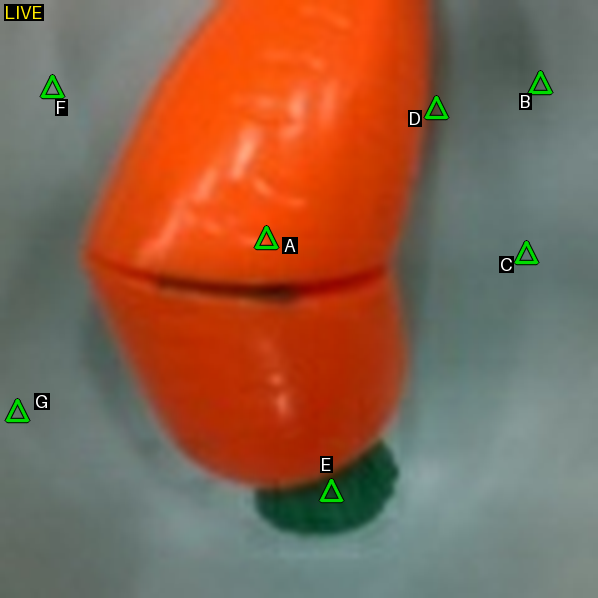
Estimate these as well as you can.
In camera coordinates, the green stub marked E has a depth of 10.1 centimeters.
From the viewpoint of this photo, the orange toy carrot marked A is 7.5 centimeters away.
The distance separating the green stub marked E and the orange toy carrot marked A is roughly 4.1 centimeters.
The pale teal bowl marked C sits 11.3 centimeters from the camera.
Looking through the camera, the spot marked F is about 10.0 centimeters away.
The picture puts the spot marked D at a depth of 10.6 centimeters.
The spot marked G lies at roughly 10.9 centimeters from the camera.
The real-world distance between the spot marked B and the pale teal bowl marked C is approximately 2.4 centimeters.
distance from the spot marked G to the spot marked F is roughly 4.5 centimeters
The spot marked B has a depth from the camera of 10.2 centimeters.
